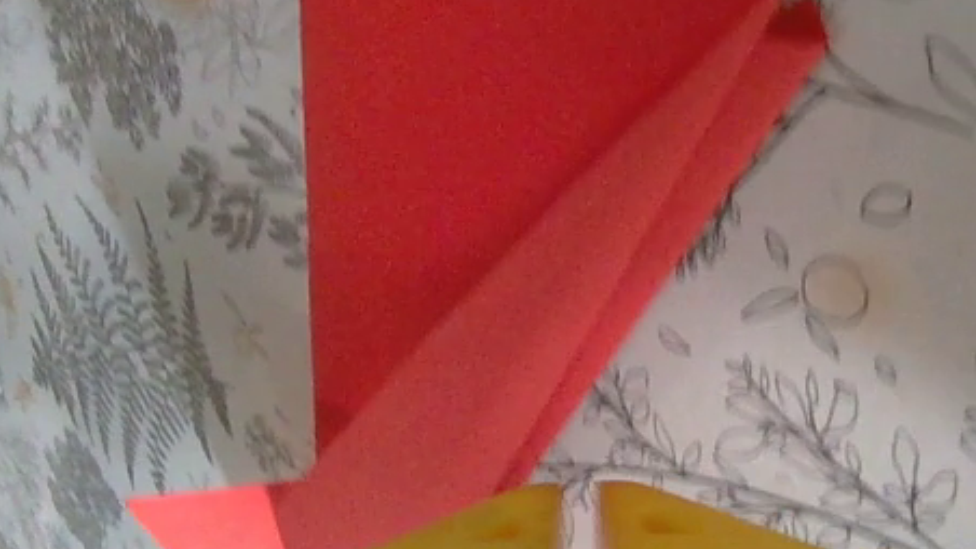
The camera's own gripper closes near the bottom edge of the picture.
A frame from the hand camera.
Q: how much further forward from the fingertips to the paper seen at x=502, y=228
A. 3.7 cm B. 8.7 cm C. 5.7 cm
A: C
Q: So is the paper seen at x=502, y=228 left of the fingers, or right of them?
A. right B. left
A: B
